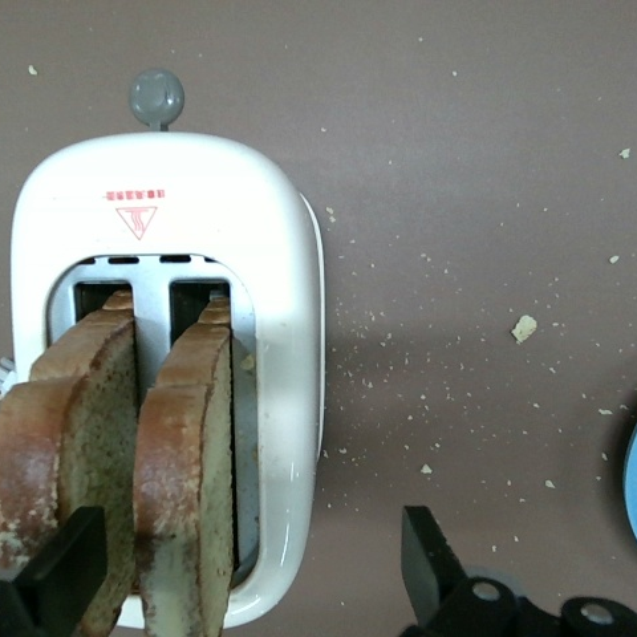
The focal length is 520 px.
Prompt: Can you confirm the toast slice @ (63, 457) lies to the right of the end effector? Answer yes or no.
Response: No

